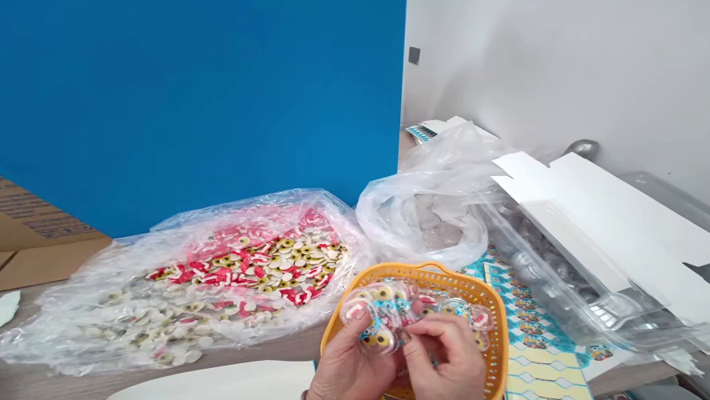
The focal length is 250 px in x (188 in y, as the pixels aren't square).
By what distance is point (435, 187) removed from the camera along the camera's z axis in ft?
1.71

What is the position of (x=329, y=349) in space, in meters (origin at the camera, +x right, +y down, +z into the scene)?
(-0.027, 0.199, 0.227)

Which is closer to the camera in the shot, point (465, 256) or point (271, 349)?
point (271, 349)

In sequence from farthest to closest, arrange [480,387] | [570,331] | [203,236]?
[203,236] → [570,331] → [480,387]

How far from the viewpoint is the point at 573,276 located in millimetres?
354

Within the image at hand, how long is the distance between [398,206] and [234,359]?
0.45 metres

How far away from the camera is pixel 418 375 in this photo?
194mm

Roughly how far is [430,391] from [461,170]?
519mm

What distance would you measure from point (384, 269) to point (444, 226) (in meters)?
0.25

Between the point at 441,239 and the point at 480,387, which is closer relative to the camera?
the point at 480,387

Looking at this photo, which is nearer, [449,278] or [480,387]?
[480,387]

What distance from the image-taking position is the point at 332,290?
1.392ft

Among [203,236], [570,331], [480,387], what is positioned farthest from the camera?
[203,236]

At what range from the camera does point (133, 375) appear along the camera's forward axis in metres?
0.37

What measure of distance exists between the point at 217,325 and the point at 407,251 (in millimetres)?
353

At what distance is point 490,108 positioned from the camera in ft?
3.14

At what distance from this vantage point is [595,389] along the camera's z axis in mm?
261

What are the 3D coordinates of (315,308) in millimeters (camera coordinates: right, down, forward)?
(-65, 237, 389)

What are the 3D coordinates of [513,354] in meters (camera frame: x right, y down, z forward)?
(0.246, 0.319, 0.314)

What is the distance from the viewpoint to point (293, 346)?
1.237 ft

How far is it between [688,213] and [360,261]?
1.856ft

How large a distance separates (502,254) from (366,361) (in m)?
0.40

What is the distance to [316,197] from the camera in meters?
0.50
